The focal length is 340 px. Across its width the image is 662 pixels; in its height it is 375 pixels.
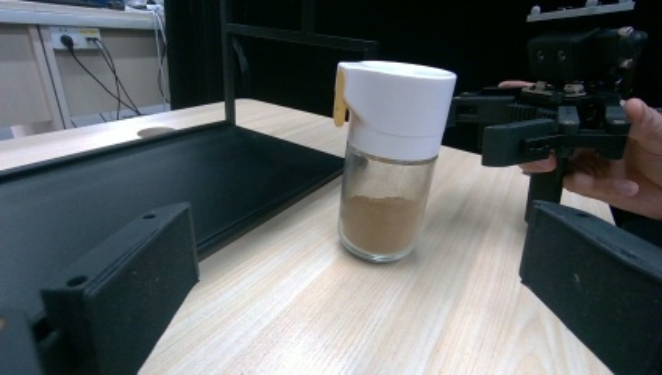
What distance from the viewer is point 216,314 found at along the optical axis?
0.572ft

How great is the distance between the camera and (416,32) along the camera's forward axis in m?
1.02

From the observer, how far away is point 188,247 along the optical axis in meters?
0.09

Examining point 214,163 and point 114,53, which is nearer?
point 214,163

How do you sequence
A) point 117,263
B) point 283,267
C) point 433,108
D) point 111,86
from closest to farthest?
point 117,263
point 433,108
point 283,267
point 111,86

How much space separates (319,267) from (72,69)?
1584 mm

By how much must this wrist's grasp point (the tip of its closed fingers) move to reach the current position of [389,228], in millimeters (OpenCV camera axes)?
(26, 19, 95)

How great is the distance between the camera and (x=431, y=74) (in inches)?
6.91

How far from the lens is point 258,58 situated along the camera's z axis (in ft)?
4.37

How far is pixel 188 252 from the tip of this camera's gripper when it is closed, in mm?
54

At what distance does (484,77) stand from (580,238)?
1017 mm

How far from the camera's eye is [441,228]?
27.5 centimetres

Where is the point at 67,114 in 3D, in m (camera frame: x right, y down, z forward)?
(-1.059, -0.292, 1.359)

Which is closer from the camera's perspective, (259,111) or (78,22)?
(259,111)

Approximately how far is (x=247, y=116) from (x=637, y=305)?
525mm

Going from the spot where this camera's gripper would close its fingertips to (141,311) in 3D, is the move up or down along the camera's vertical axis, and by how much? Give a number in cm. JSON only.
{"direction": "down", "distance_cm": 1.8}

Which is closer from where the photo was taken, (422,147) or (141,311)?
(141,311)

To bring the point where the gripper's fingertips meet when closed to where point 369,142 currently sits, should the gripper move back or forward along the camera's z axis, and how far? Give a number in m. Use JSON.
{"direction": "forward", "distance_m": 0.072}

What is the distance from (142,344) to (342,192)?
0.16m

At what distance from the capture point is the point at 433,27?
99.0cm

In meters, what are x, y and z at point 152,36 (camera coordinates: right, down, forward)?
(-0.799, -0.677, 1.514)

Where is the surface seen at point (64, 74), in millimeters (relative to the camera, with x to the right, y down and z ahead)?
(-1033, -441, 1310)

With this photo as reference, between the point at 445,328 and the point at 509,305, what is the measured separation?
0.05m

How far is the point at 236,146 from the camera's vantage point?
378 mm

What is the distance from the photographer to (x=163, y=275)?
7.5 centimetres

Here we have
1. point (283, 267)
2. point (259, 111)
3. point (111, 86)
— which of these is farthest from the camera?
point (111, 86)

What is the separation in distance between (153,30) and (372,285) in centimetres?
171.2
